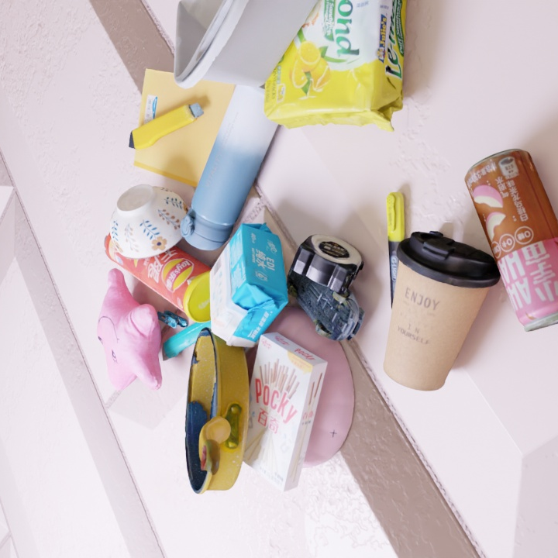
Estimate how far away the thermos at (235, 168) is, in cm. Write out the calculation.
Edges: (263, 90), (199, 250)
Actual span parallel to the image plane ≈ 20.9 cm
Apparent span = √((263 - 199)² + (250 - 90)²) = 172 px
Focal length ≈ 710 px
Depth = focal length · actual span / apparent span = 710 · 20.9 / 172 = 86.3 cm
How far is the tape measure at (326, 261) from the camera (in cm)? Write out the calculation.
Edges: (297, 249), (361, 269)
Actual span parallel to the image plane ≈ 7.1 cm
Apparent span = √((361 - 297)² + (269 - 249)²) = 67 px
Depth = focal length · actual span / apparent span = 710 · 7.1 / 67 = 75.2 cm
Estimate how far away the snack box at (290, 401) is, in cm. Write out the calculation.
Edges: (295, 343), (264, 478)
Actual span parallel to the image plane ≈ 15.4 cm
Apparent span = √((295 - 264)² + (478 - 343)²) = 139 px
Depth = focal length · actual span / apparent span = 710 · 15.4 / 139 = 78.7 cm
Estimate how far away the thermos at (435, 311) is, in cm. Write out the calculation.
Edges: (461, 242), (392, 380)
Actual span parallel to the image plane ≈ 14.1 cm
Apparent span = √((461 - 392)² + (380 - 242)²) = 154 px
Depth = focal length · actual span / apparent span = 710 · 14.1 / 154 = 65.0 cm
